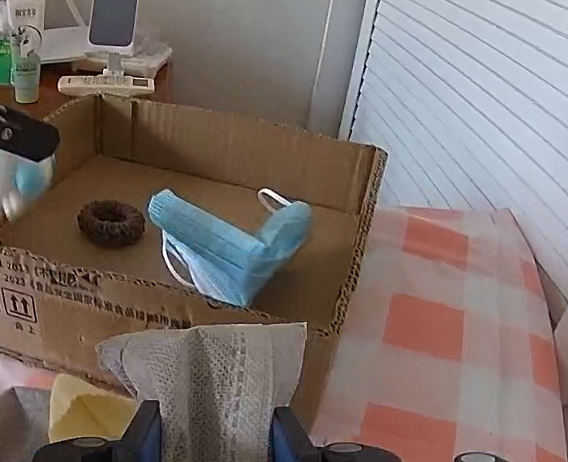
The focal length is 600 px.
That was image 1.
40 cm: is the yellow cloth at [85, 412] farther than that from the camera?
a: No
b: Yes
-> a
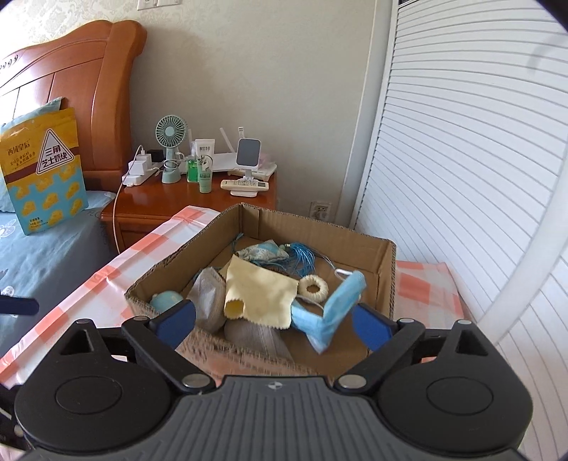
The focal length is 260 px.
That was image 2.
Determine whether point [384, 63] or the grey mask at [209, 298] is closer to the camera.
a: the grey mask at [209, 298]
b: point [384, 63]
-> a
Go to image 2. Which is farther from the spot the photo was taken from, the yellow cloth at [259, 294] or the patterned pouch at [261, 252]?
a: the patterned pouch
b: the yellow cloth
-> a
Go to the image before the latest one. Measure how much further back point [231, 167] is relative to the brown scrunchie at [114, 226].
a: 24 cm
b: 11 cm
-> b
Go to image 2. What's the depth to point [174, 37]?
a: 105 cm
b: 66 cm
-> b
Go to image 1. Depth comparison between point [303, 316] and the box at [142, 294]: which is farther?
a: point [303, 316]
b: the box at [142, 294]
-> a
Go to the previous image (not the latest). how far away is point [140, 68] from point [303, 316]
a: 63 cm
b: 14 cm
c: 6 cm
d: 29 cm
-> a
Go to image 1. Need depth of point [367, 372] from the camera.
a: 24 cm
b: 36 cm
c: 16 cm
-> b
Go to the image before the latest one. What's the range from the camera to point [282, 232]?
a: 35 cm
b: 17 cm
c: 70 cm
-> a
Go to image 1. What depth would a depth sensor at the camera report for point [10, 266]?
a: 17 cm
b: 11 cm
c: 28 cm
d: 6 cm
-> c
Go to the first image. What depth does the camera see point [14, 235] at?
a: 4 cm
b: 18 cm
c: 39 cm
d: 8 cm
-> c
